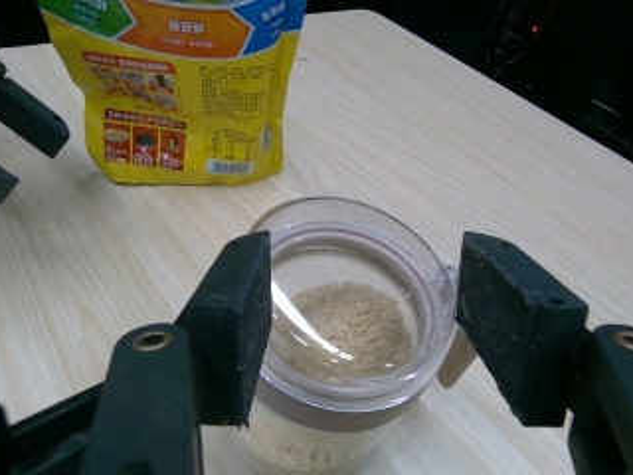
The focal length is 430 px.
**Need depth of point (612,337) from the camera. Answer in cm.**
6.7 cm

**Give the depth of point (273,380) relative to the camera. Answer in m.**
0.127 m

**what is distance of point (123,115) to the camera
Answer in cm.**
28.9 cm

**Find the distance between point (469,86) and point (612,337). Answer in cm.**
52.6 cm

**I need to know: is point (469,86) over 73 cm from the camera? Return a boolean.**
False

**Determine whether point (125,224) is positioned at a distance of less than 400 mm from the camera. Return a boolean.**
True

